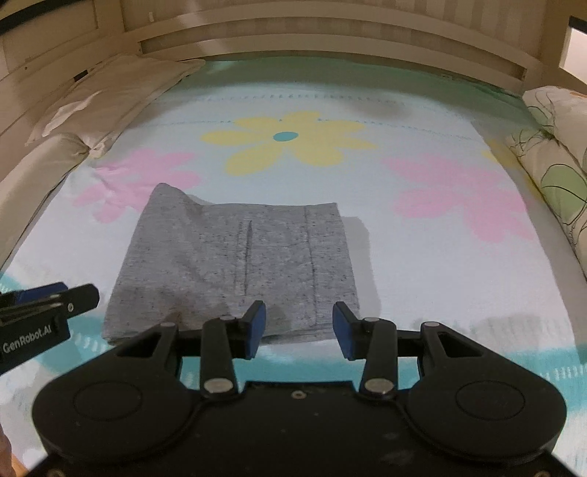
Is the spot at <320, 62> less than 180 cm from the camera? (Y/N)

Y.

